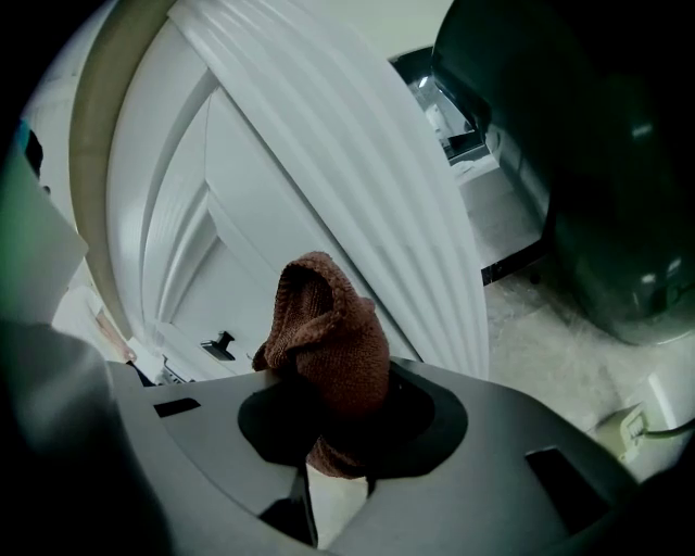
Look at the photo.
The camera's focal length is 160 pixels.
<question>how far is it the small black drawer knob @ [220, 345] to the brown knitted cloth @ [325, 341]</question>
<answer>From the small black drawer knob @ [220, 345] to the brown knitted cloth @ [325, 341] it is 14 cm.</answer>
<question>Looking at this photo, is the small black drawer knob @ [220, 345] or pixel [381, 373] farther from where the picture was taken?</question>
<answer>Between the small black drawer knob @ [220, 345] and pixel [381, 373], the greater distance from the camera belongs to the small black drawer knob @ [220, 345].</answer>
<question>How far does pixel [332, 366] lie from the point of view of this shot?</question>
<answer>Pixel [332, 366] is at a depth of 7 cm.</answer>
